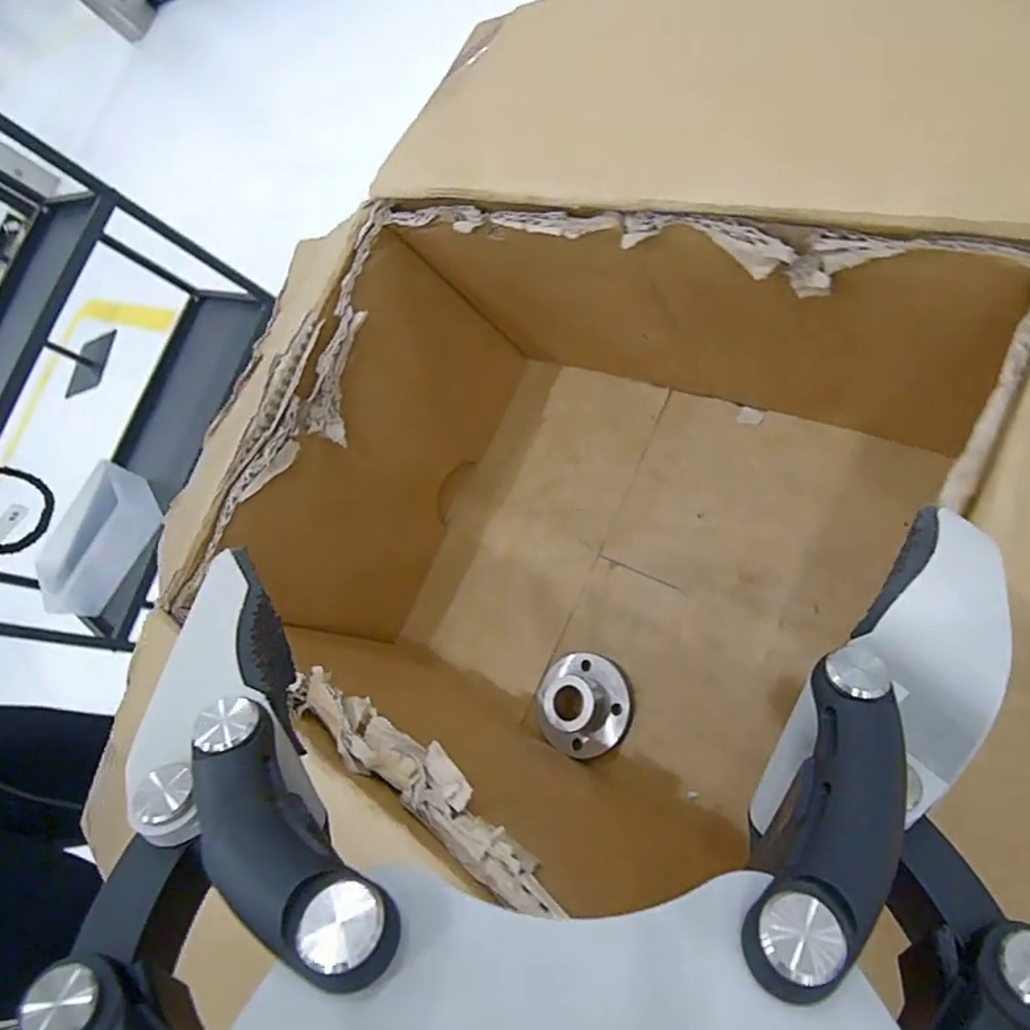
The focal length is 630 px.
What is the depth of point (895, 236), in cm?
18.2
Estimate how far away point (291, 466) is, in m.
0.334
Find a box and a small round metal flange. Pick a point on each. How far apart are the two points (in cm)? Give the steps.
Box: pixel (709, 353), depth ≈ 30.7 cm
Small round metal flange: pixel (584, 707), depth ≈ 33.2 cm
Gap in the image plane ≈ 19.1 cm
Depth gap = 33.2 - 30.7 = 2.5 cm
Total distance = √(gap in the image plane² + depth gap²) = √(19.1² + 2.5²) = 19.3 cm
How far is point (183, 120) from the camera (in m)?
2.753
